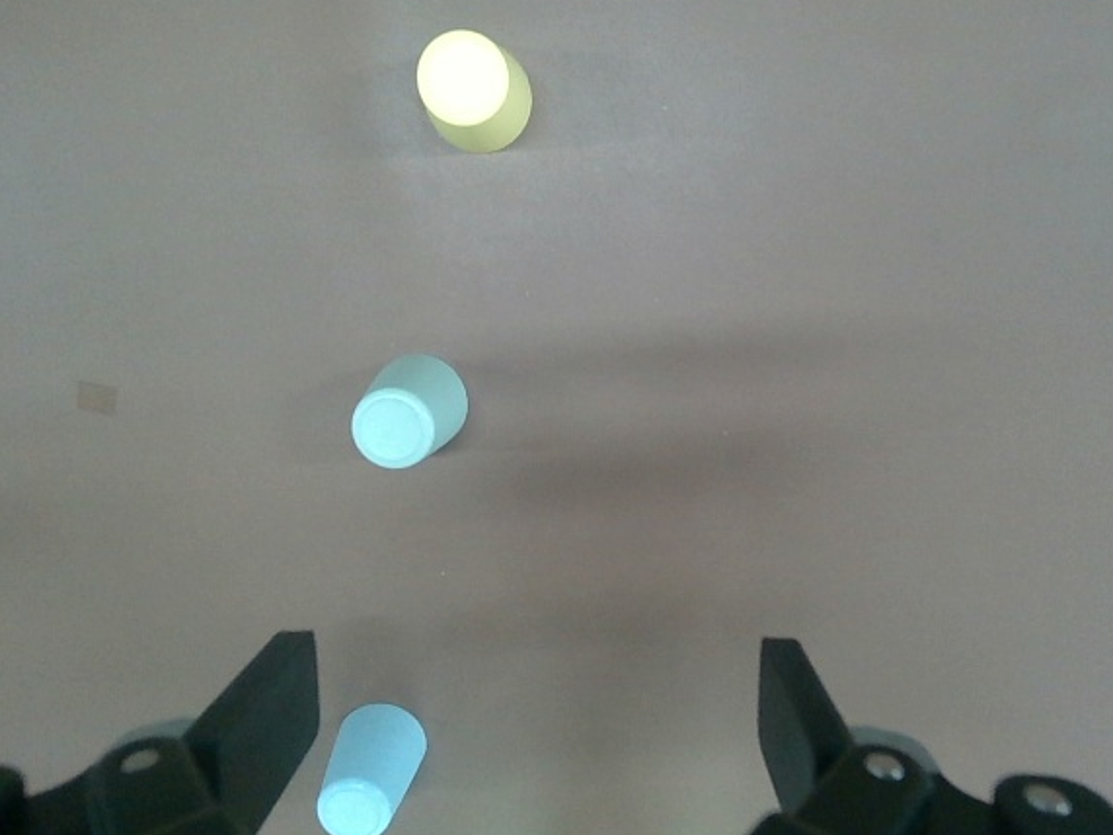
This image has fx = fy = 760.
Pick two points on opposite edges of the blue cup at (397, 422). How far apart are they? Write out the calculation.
Actual size ≈ 9.2 cm
Edges: (364, 456), (451, 369)
Apparent size = √((451 - 364)² + (456 - 369)²) = 123 px
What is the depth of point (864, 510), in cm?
60.4
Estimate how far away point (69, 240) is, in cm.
55.9
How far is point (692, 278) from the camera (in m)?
0.566
